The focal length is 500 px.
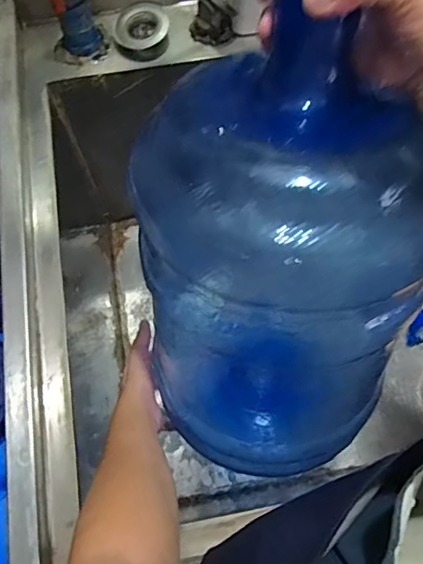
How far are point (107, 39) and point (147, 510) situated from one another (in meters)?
0.541

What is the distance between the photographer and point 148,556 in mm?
347

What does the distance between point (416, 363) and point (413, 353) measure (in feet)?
0.055

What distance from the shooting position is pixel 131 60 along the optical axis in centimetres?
62.5

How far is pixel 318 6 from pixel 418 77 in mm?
83

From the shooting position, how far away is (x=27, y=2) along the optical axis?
2.042 ft

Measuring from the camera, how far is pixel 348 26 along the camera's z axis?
12.67 inches

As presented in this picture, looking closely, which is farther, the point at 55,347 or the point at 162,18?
the point at 162,18

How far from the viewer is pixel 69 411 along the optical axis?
475 mm

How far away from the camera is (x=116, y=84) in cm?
62.8

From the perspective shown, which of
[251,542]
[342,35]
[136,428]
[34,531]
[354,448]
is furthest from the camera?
[354,448]

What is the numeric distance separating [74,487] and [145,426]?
0.080 m

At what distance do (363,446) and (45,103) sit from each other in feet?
2.289

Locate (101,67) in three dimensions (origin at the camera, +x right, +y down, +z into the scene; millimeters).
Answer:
(-137, -268, 618)

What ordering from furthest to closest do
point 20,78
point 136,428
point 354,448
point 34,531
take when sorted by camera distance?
point 354,448 > point 20,78 > point 136,428 > point 34,531

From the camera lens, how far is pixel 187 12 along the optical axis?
25.51 inches

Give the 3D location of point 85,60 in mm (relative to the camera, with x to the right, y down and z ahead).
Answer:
(-156, -275, 614)

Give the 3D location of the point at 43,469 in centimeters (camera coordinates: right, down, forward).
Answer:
(-15.0, 16.8, 45.5)

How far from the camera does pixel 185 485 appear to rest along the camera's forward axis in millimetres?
794

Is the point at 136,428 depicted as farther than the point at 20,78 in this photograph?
No

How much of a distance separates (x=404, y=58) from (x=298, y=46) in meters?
0.067

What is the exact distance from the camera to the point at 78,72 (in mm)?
613

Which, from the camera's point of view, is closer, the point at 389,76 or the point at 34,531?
the point at 389,76
